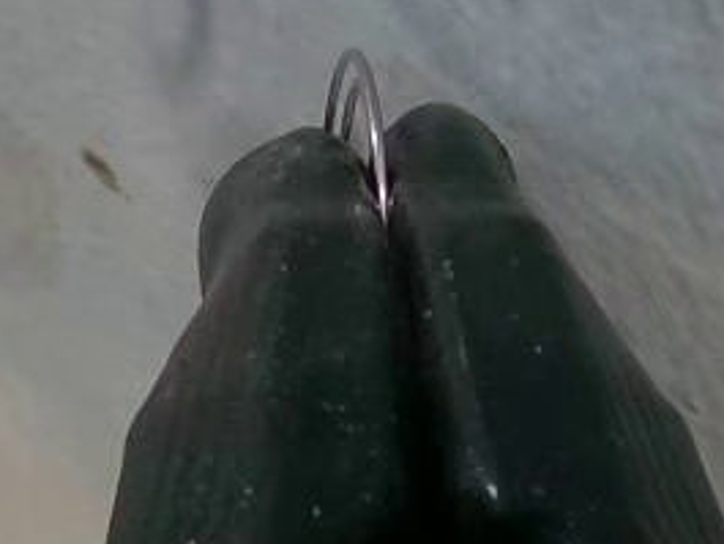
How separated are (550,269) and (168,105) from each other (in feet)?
0.26

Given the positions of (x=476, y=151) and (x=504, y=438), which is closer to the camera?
(x=504, y=438)

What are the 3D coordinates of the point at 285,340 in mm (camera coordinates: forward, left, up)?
(67, 5, -4)

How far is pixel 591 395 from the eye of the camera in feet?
0.23

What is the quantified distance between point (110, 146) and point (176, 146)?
0.02 meters

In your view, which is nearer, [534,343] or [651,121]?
[534,343]

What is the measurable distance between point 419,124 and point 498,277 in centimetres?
3.0

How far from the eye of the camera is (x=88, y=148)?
0.573 ft

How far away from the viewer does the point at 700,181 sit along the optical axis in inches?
3.61

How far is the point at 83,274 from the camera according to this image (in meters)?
0.21

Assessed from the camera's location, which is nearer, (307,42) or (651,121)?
(651,121)

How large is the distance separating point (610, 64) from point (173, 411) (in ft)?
0.16

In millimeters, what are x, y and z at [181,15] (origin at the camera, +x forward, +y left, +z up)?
(133, 22, 32)

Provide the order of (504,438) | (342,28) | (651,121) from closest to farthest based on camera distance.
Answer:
(504,438)
(651,121)
(342,28)

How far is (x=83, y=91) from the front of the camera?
164mm

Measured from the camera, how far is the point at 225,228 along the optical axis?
93 millimetres

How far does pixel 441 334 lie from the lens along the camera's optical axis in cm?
7.2

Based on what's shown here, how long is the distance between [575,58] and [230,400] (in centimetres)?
4.7

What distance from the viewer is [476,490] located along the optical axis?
6.2cm

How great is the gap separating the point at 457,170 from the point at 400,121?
1.1 cm

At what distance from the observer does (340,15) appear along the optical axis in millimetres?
112

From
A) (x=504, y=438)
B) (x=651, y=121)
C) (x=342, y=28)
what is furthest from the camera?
(x=342, y=28)

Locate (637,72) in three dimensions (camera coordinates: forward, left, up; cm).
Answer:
(8.9, -2.2, 1.6)
